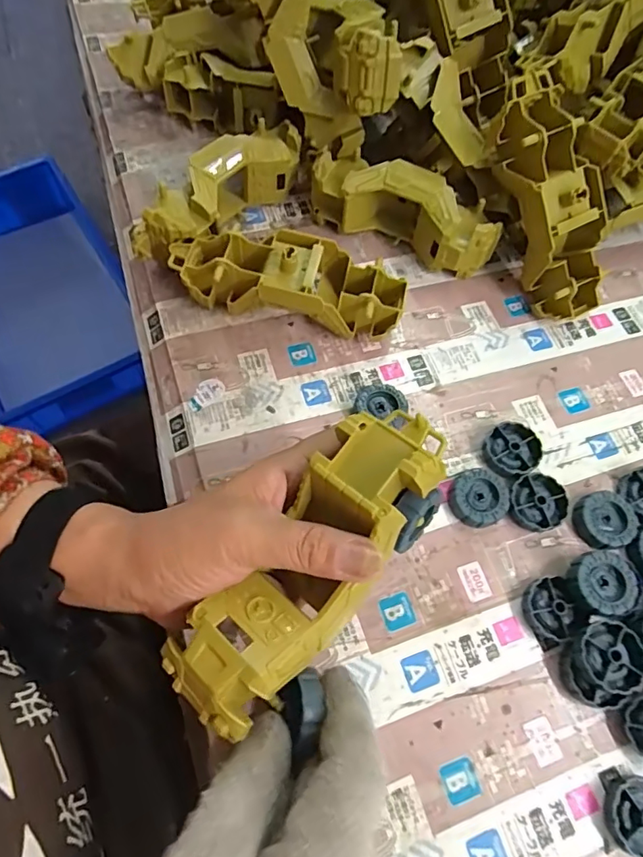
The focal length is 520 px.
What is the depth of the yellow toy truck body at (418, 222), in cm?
43.4
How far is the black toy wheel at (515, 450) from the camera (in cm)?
37.3
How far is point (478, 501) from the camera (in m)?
0.350
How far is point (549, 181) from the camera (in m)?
0.372
